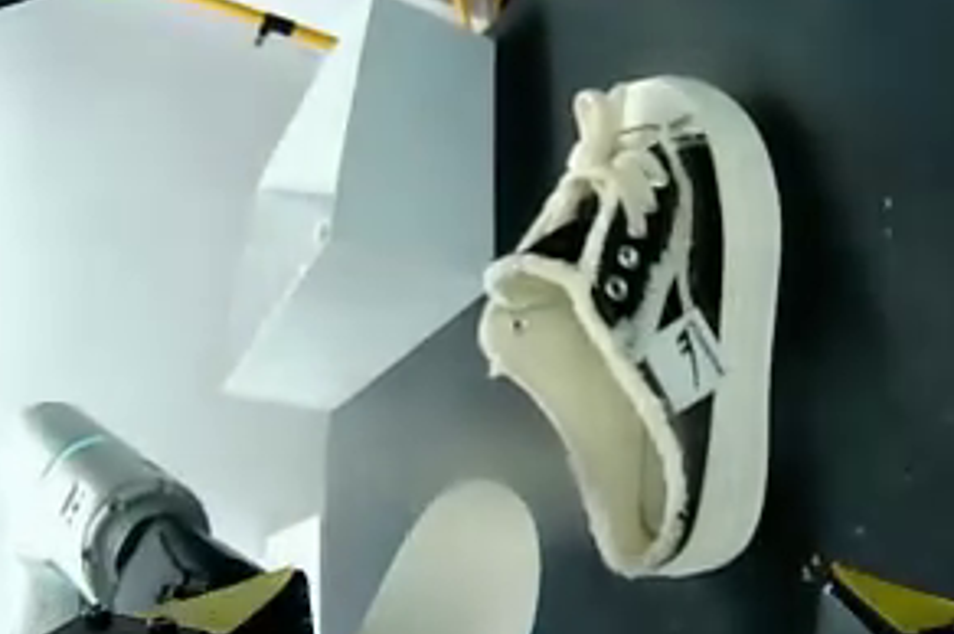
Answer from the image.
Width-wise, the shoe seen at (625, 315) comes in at 0.137 m.
